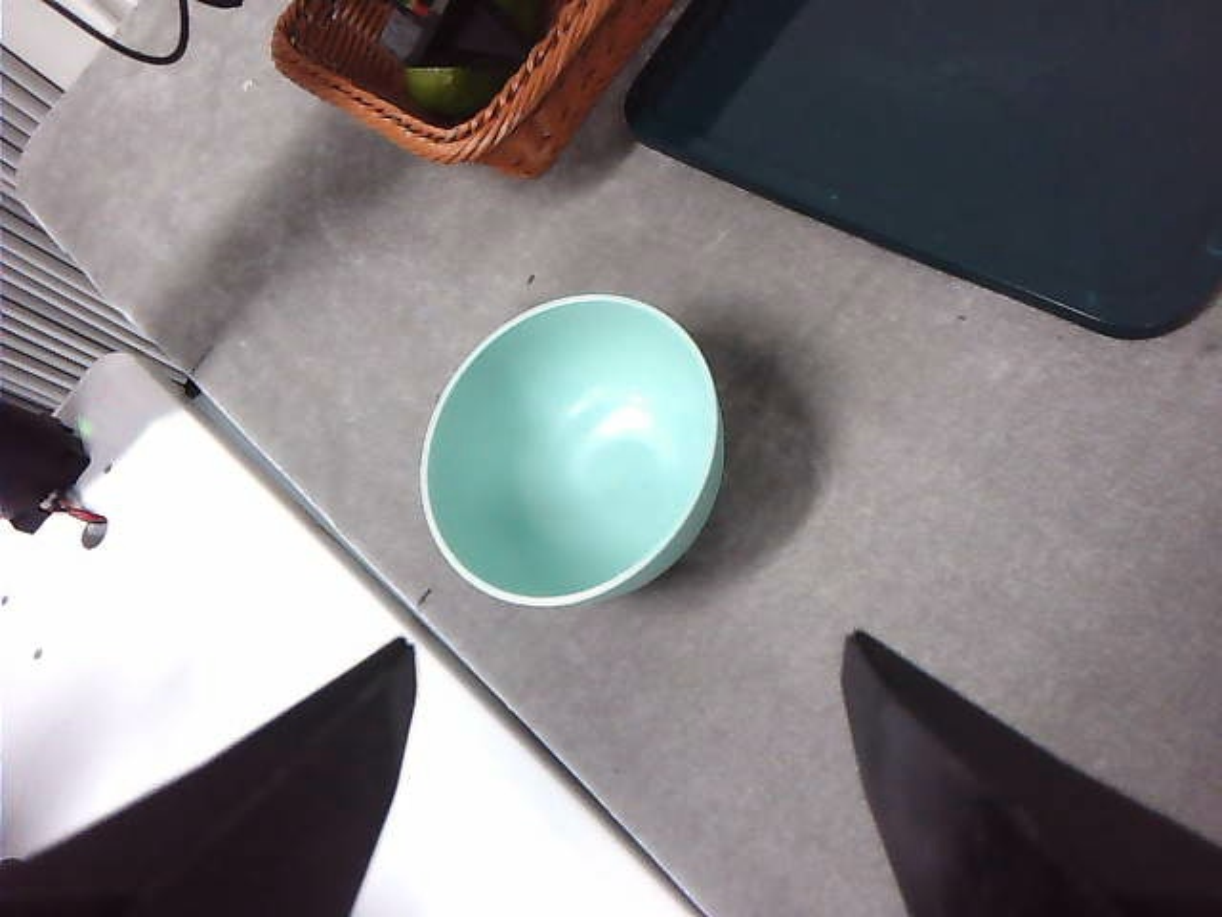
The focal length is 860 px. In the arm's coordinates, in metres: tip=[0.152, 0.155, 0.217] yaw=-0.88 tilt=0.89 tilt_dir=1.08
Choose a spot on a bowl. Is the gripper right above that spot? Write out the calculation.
Bowl: pixel (575, 449)
Spot straight below the gripper: (876, 772)
Gap right in the picture ≈ -0.108 m
Gap up in the picture ≈ 0.130 m
Picture right, in the arm's axes = (cos(yaw), sin(yaw)) = (cos(-0.88), sin(-0.88)) = (0.637, -0.771)
Picture up, in the arm's axes = (-sin(yaw), cos(yaw)) = (0.771, 0.637)
Move = gap right · picture right + gap up · picture up = -0.108 · (0.637, -0.771) + 0.130 · (0.771, 0.637) = (0.031, 0.166) m
Target = tip + move = (0.152, 0.155) + (0.031, 0.166) = (0.183, 0.321) m
Length of the move = √(0.031² + 0.166²) = 0.169 m
Lined up (within 0.02 m)? 0.169 ≥ 0.02, so no
